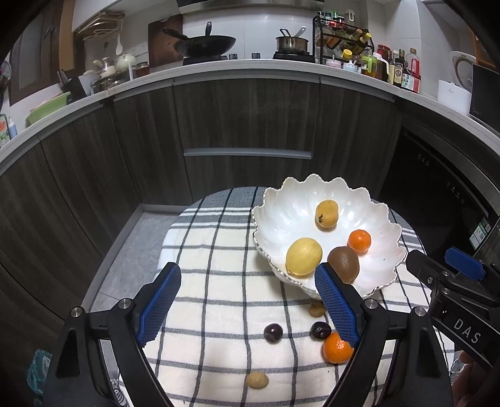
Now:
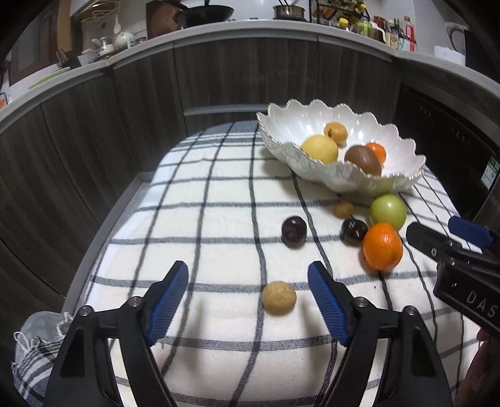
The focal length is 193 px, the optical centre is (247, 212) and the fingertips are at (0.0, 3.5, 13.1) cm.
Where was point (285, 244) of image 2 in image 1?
[266, 340]
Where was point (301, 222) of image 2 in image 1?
[278, 328]
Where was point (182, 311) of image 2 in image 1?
[195, 383]
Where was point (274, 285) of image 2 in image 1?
[253, 376]
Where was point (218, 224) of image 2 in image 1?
[217, 321]
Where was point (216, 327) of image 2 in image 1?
[217, 393]
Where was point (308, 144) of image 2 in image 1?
[292, 252]
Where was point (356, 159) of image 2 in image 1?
[336, 264]
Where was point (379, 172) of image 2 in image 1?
[356, 273]
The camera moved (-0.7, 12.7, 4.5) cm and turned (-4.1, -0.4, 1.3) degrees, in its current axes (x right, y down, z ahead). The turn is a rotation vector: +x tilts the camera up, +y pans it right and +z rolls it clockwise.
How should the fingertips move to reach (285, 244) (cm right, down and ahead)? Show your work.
In image 1: (266, 340)
Lens distortion: too large to triangulate
Depth: about 19.0 cm
Right of the camera = (x - centre x) * depth / focal length = (285 - 247) * 19.0 / 193 = 3.7 cm
Down from the camera = (y - centre y) * depth / focal length = (244 - 212) * 19.0 / 193 = 3.2 cm
Offset = (right, down, depth) - fingertips = (3.7, 3.2, 19.0) - (0.0, 3.5, 13.1) = (3.7, -0.3, 5.9) cm
Would closing now pinch that exact spot? no
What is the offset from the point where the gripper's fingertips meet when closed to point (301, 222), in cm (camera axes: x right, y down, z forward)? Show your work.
In image 1: (278, 328)
Lens distortion: too large to triangulate
Depth: about 18.1 cm
Right of the camera = (x - centre x) * depth / focal length = (301 - 247) * 18.1 / 193 = 5.1 cm
Down from the camera = (y - centre y) * depth / focal length = (222 - 212) * 18.1 / 193 = 0.9 cm
Offset = (right, down, depth) - fingertips = (5.1, 0.9, 18.1) - (0.0, 3.5, 13.1) = (5.1, -2.6, 5.0) cm
Would closing now pinch that exact spot? no
